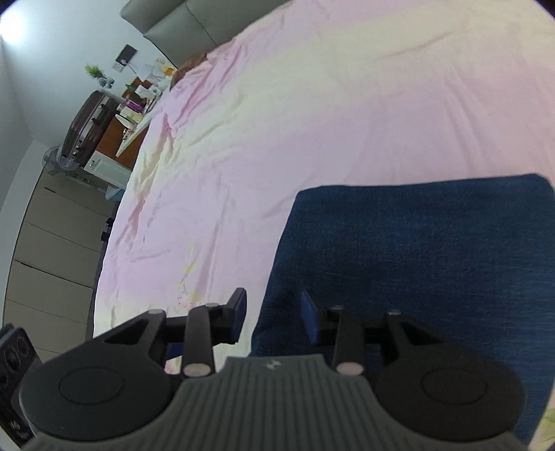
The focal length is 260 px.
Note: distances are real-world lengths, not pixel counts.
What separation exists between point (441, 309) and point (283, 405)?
0.493 ft

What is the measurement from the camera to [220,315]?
0.09 metres

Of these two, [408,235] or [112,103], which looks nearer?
[408,235]

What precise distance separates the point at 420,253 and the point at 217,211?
329mm

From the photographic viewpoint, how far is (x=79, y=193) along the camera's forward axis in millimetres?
2255

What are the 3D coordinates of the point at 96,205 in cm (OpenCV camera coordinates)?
(-201.1, -31.8, 242.1)

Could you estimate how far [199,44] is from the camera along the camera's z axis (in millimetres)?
867

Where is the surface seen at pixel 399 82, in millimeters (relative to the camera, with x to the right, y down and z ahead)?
(168, -207, 286)

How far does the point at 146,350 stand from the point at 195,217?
410mm

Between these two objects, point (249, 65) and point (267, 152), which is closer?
point (267, 152)

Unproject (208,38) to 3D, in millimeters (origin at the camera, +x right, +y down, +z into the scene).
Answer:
(-280, -804, 832)

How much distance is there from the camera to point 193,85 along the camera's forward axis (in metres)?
0.68

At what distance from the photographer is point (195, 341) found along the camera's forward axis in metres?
0.07

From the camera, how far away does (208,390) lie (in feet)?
0.17

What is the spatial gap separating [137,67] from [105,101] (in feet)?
1.25

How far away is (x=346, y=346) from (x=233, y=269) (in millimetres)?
304

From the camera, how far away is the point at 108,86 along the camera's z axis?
4.245 feet

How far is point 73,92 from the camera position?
127.1 centimetres

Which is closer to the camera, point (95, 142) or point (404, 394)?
point (404, 394)

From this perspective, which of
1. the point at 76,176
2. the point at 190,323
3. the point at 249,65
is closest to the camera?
the point at 190,323

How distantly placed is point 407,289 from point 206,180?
1.339ft

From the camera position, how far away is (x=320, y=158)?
332 mm

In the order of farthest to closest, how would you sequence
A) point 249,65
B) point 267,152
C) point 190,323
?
point 249,65 > point 267,152 > point 190,323
